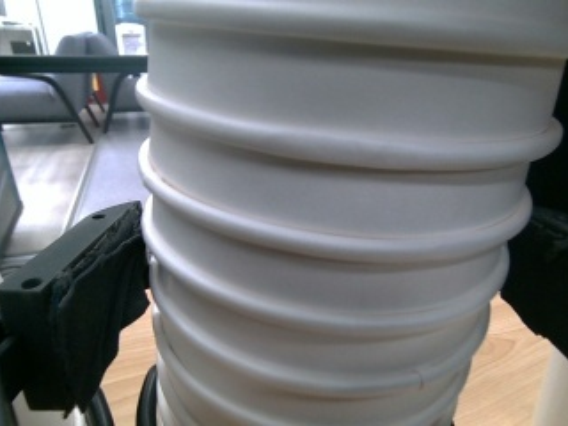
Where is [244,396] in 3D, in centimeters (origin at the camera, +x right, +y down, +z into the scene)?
(-0.7, 3.1, 6.4)

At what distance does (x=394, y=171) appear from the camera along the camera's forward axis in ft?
0.160

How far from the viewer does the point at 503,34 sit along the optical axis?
4.3 cm

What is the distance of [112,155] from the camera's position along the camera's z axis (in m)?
2.710

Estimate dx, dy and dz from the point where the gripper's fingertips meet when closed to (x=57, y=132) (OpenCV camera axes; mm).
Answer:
(-1898, -680, 3061)

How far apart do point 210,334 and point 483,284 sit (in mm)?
46

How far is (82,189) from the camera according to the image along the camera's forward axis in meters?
2.167

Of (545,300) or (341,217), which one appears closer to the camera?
(341,217)

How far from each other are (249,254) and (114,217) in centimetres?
4.5

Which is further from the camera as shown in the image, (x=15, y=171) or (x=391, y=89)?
(x=15, y=171)

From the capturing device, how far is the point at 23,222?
1789 millimetres

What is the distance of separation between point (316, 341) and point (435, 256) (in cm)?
2.1

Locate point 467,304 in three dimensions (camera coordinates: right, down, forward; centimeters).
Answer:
(2.9, 1.4, 6.0)

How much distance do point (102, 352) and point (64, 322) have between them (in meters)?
0.014

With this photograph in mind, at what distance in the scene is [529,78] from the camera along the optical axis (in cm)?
5.0

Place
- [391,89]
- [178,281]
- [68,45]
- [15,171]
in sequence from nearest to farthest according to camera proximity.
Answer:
[391,89], [178,281], [15,171], [68,45]

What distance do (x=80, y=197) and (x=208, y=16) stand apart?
2303mm

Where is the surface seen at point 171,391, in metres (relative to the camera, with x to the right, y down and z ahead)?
(-0.023, 0.036, 0.078)

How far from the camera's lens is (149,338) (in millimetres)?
320

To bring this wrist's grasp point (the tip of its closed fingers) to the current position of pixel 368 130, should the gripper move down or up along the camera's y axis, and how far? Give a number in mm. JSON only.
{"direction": "up", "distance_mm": 16}

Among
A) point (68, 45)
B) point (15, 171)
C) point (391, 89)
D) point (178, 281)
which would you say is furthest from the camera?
point (68, 45)

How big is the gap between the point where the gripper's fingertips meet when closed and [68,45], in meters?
3.404

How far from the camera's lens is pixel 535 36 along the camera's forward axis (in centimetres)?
4.5

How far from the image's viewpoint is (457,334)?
0.064 meters

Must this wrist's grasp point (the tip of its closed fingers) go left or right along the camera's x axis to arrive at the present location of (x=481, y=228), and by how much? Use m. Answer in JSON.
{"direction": "right", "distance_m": 0.019}

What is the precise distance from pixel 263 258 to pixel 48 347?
41 millimetres

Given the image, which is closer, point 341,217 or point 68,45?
point 341,217
